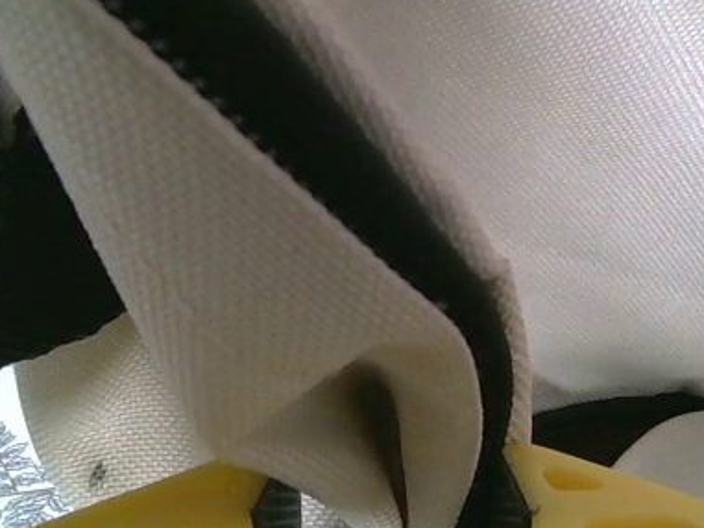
How far does the camera sit from the point at 518,462 (m)?
0.084 meters
Depth to the point at 499,442, please. Measure in m.
0.088 meters
Can you measure the point at 564,486 to the point at 455,396 (m)?
0.015 meters
How far into the scene is the point at 564,486, counting from the camera (m)?
0.079 meters
Give the depth of the point at 433,479 relative to the camera. Measure in m.
0.089 meters
What is the distance between the camera and the point at 279,503 (m)?
0.084 meters
